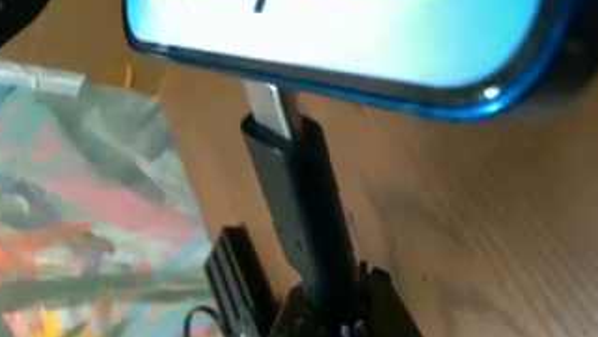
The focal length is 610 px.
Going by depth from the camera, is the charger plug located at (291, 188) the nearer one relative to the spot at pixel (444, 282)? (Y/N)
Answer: Y
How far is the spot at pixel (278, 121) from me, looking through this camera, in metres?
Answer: 0.085
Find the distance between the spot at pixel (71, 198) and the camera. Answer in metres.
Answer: 1.011
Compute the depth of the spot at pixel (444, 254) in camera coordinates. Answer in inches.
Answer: 15.8
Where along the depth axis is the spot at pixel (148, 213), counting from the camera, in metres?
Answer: 1.091
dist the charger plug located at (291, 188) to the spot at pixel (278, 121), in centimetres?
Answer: 1.0
